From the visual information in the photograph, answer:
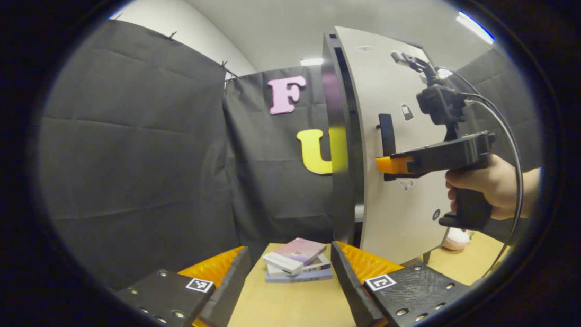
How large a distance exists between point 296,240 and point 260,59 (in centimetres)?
326.7

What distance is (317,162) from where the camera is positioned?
1.10 meters

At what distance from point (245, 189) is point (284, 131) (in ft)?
1.76

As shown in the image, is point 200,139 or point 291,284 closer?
point 291,284

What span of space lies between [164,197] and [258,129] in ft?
2.64

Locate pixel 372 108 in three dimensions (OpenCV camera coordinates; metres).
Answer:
(0.206, -0.155, 0.369)

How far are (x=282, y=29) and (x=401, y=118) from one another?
8.490 feet

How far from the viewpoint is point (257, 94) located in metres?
1.22

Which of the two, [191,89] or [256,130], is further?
[256,130]

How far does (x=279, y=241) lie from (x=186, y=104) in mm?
1209

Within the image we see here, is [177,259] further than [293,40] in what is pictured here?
No

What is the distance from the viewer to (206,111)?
3.269ft

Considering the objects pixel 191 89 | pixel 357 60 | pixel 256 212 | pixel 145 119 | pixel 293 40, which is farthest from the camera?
pixel 293 40

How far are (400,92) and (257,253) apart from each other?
4.541ft

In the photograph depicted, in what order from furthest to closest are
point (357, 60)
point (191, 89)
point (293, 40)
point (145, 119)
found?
point (293, 40), point (191, 89), point (145, 119), point (357, 60)

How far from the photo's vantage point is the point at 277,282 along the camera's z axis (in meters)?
0.57

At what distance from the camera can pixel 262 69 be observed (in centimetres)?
295.4

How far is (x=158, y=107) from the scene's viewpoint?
61.7 cm

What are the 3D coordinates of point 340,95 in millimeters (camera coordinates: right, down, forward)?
(139, -208, 413)

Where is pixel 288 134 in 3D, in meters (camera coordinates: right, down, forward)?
(-0.014, -0.225, 1.157)

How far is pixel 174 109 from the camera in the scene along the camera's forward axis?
72.7 cm

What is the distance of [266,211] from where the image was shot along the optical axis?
1109 millimetres

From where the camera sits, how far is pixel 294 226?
108.9 cm
